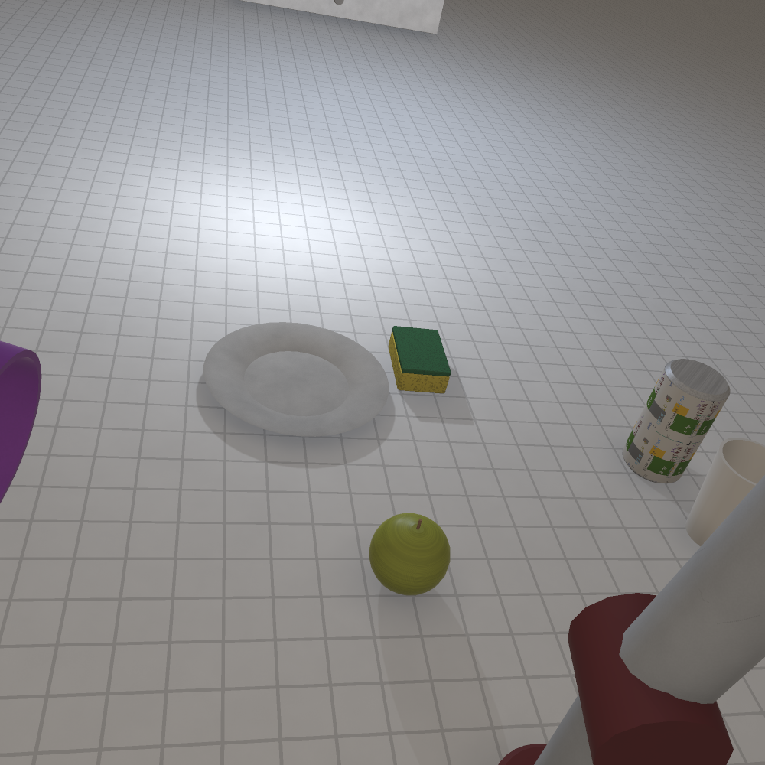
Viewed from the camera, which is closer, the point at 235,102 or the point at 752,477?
the point at 752,477

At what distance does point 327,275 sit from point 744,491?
57.5 centimetres

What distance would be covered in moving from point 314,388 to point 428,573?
0.936 feet

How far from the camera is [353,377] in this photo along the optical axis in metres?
0.841

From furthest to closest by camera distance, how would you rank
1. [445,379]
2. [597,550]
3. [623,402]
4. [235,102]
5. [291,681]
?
[235,102]
[623,402]
[445,379]
[597,550]
[291,681]

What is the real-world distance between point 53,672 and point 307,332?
46.5 centimetres

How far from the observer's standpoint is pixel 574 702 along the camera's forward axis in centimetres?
42.2

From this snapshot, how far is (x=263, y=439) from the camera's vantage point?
74.4 cm

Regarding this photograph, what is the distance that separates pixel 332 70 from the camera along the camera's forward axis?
70.36 inches

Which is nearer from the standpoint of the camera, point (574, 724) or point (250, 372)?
point (574, 724)

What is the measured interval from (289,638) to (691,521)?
41.5 cm

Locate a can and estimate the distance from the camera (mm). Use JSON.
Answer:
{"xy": [675, 420], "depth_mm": 757}

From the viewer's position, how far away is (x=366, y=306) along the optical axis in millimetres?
979

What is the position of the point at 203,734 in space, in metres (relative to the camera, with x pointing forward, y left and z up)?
(0.507, 0.119, -0.234)

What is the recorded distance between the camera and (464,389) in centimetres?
87.6

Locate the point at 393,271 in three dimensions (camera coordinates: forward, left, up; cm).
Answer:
(106.7, -1.6, 15.6)

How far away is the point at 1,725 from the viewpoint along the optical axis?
0.487m

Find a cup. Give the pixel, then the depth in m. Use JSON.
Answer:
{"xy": [725, 486], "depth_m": 0.696}

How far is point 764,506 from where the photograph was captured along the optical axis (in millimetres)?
313
